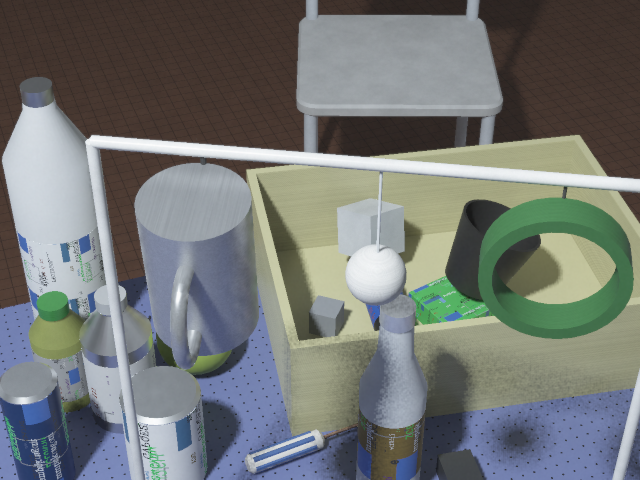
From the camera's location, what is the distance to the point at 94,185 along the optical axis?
0.72 meters

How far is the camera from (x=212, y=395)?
3.884ft

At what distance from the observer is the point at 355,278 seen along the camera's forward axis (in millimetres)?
726

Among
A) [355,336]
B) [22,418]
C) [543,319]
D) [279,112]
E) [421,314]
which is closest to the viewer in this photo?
[543,319]

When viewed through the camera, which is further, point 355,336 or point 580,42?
point 580,42

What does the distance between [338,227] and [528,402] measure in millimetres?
298

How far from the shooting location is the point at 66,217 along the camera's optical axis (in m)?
1.12

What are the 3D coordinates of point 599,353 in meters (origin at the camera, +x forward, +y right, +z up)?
(1.151, 0.282, -0.115)

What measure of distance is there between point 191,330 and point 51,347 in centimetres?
44.4

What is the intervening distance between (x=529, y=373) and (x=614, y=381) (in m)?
0.10

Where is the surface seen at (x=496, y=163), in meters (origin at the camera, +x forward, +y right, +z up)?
(1.348, 0.209, 0.090)

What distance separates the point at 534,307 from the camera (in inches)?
28.73

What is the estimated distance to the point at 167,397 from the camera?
1030 millimetres

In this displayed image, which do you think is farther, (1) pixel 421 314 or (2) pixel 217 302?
(1) pixel 421 314

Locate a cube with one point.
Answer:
[326,316]

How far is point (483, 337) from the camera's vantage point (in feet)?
3.63

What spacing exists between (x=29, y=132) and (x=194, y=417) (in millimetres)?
311

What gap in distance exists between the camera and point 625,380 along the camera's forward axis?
46.62 inches
